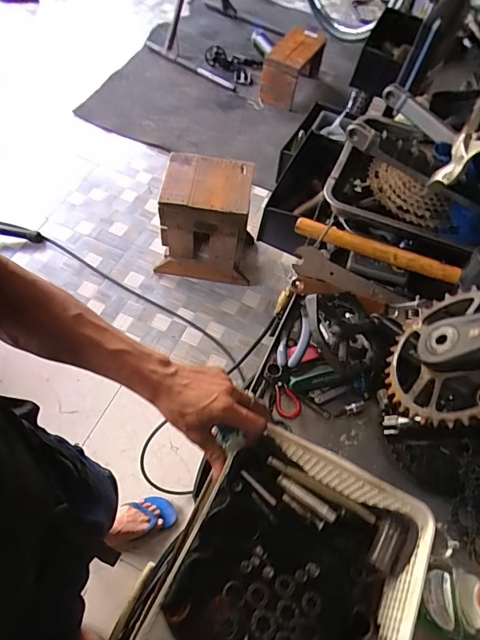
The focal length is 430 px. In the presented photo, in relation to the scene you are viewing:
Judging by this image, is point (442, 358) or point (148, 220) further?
point (148, 220)

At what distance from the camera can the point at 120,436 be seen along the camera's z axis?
1.392 m

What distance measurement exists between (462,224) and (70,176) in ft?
5.869

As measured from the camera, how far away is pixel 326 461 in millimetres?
512

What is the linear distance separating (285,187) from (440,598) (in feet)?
3.362

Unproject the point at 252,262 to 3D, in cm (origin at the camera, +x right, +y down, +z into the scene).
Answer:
(4.9, -24.7, 186.6)

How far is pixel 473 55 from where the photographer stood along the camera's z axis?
111.0 centimetres

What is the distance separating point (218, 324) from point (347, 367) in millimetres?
1122

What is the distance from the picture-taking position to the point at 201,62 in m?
2.512

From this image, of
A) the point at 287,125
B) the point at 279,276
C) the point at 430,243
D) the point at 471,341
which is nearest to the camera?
the point at 471,341

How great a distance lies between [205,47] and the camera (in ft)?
8.202

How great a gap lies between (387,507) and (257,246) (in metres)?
1.410

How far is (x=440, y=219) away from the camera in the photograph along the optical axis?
70.9 centimetres

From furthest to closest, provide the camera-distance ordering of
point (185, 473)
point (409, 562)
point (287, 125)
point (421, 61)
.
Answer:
1. point (287, 125)
2. point (185, 473)
3. point (421, 61)
4. point (409, 562)

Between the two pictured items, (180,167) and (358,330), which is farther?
(180,167)

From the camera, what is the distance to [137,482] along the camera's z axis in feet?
4.354

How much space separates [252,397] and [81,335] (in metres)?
0.210

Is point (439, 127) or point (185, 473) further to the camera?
point (185, 473)

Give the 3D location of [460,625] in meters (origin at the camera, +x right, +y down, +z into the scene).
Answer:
(0.227, 0.314, 0.437)

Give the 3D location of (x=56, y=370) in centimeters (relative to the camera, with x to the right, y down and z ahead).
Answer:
(-62.3, 17.1, 141.3)

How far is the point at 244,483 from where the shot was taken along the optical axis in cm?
54.4

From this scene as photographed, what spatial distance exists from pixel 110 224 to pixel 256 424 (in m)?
1.555

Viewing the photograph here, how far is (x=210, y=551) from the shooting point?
50.3cm
